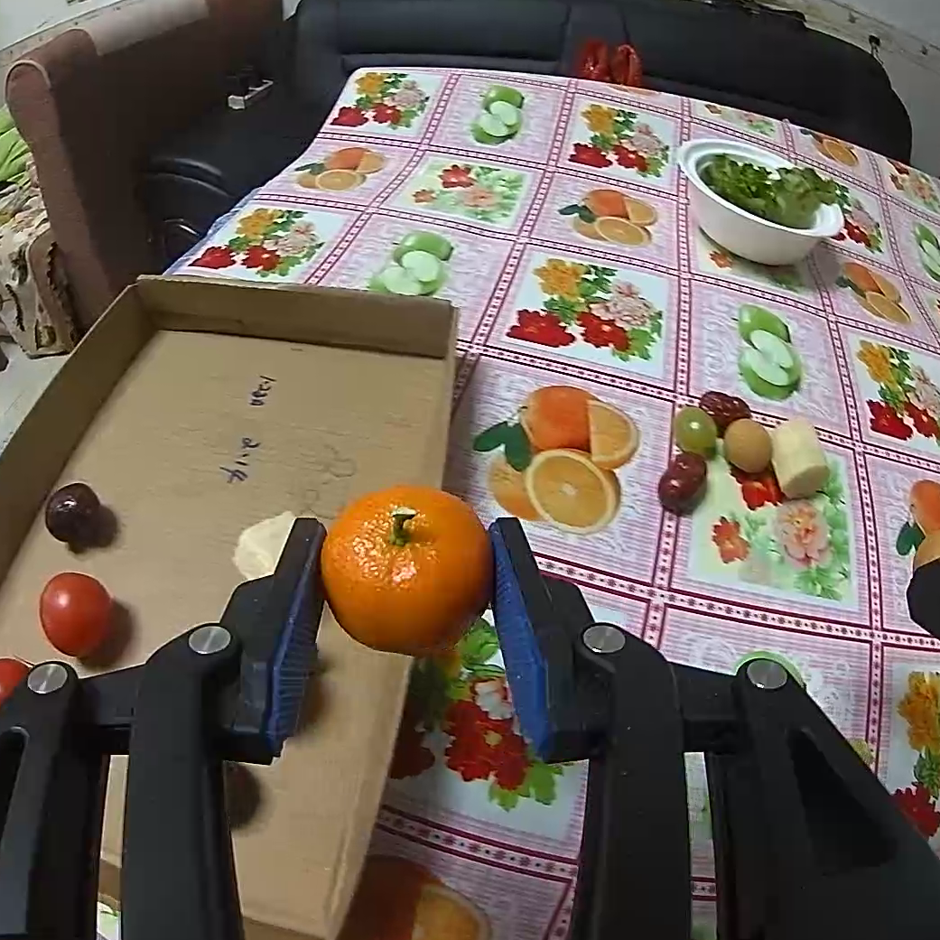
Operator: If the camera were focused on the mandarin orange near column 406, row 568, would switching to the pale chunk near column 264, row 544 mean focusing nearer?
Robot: no
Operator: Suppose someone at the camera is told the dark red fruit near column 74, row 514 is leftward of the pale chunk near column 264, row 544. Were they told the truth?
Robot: yes
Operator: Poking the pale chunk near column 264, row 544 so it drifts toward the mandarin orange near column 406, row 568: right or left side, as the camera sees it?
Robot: left
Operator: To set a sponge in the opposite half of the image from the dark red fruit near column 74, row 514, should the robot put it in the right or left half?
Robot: right
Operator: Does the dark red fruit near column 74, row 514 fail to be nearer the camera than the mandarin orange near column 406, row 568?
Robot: yes
